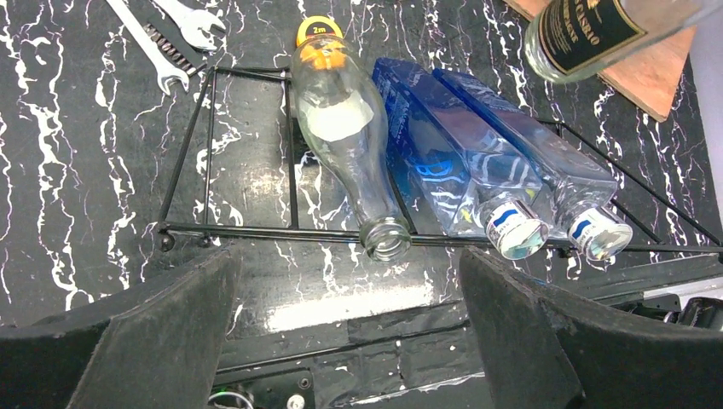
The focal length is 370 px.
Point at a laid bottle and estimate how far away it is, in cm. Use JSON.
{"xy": [477, 181], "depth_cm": 24.7}
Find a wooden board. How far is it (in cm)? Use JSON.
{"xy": [644, 76], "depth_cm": 61.9}
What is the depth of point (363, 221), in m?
0.23
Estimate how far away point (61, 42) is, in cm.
38.9
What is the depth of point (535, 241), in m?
0.24
